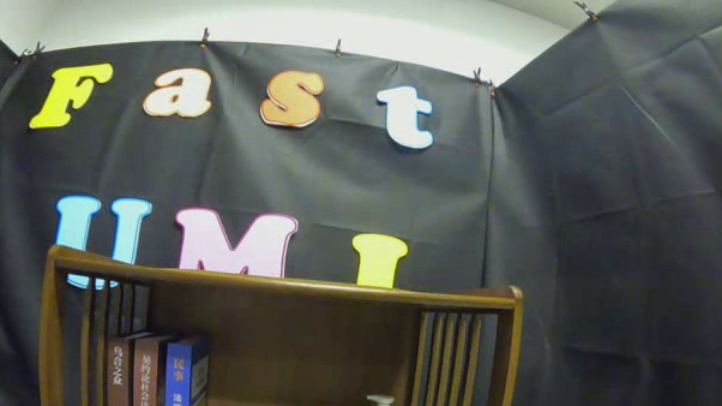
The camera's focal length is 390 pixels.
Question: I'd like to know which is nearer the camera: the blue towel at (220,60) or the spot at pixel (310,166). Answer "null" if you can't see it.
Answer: null

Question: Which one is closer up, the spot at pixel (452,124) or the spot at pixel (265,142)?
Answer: The nearer one is the spot at pixel (265,142).

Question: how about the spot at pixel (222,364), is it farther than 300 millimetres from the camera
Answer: Yes

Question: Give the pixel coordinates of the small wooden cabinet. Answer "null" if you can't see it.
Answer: (277,336)

